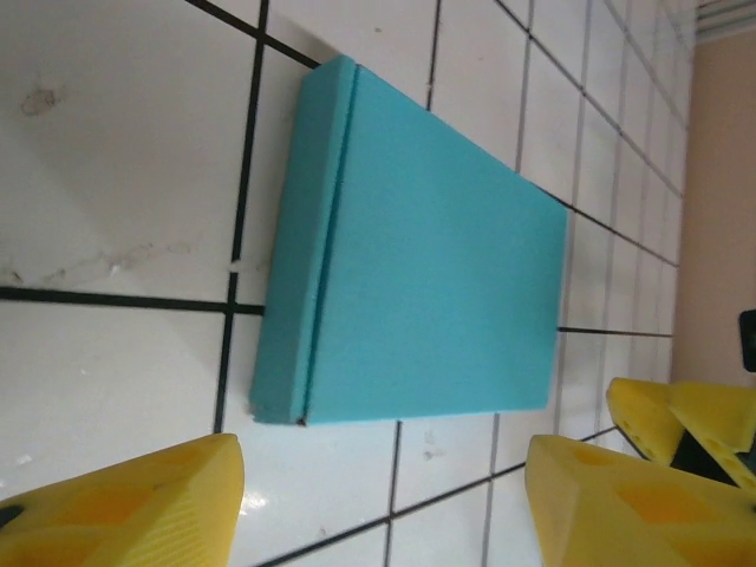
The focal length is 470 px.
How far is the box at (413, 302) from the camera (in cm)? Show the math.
Real size ~ 12.8 cm
Endpoints: (395, 420), (442, 122)
Size in the image = sqrt((442 - 395)**2 + (420 - 122)**2) = 302 px
Depth = focal length * real size / size in the image = 470 * 12.8 / 302 = 19.9 cm
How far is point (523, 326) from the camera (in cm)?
26.4
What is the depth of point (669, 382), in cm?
67.3
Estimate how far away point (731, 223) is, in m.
0.66
